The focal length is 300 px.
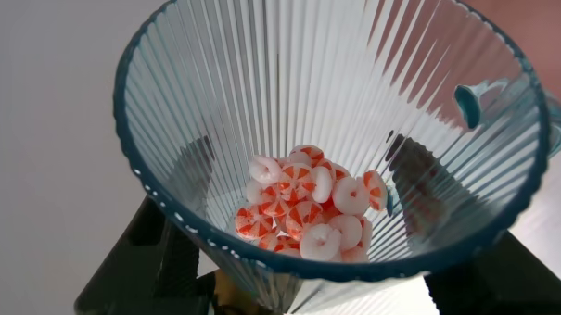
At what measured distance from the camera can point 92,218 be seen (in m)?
0.272

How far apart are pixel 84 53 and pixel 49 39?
0.031m

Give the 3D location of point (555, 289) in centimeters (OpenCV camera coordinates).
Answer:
(5.9, 2.8, 6.4)

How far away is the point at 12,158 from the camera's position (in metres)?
0.270

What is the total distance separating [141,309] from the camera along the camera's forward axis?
60 mm

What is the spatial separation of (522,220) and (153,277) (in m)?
0.242

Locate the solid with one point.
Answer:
(309,211)

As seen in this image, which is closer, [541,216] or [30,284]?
[541,216]

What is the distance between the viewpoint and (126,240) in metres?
0.074

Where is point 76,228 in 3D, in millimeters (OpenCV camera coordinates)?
(-191, 66, 274)

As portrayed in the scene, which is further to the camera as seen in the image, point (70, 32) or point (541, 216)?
point (70, 32)

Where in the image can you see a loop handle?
(471, 101)

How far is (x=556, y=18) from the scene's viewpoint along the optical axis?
184 mm

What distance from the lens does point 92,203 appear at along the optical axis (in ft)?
0.888

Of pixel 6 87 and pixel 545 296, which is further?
pixel 6 87

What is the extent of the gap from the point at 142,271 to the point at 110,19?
30.1 cm

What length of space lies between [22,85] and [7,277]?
18.1 centimetres

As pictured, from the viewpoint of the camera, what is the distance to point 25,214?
0.273 meters

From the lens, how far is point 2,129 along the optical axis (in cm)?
26.9

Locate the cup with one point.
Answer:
(332, 133)
